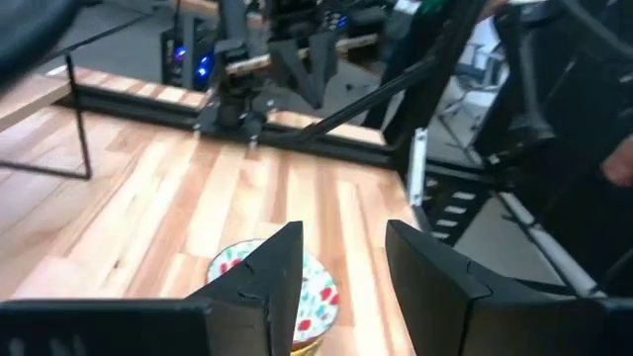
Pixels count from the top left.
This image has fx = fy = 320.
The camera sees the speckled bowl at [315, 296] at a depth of 12.5 inches.
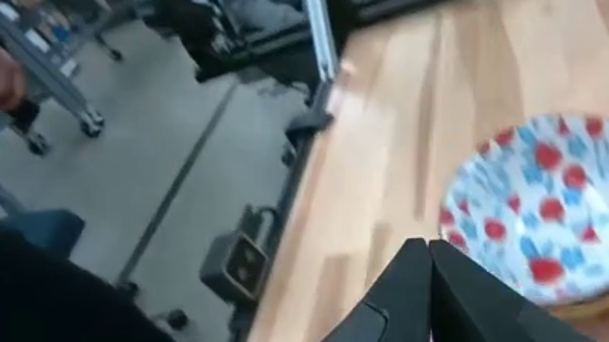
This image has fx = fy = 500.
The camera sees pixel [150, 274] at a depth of 81.1 inches.
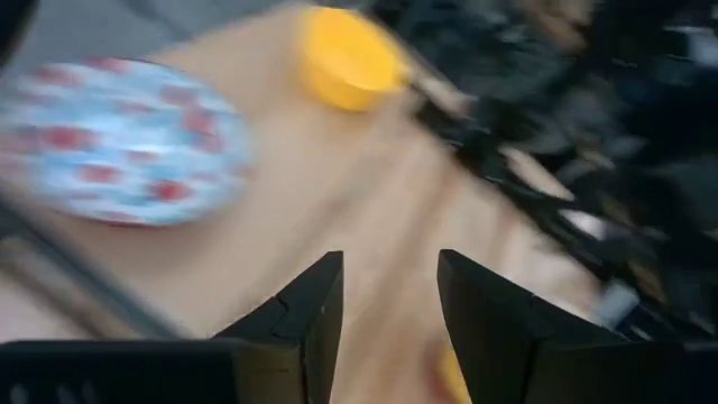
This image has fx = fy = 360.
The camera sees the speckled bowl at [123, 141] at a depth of 10.0 inches.
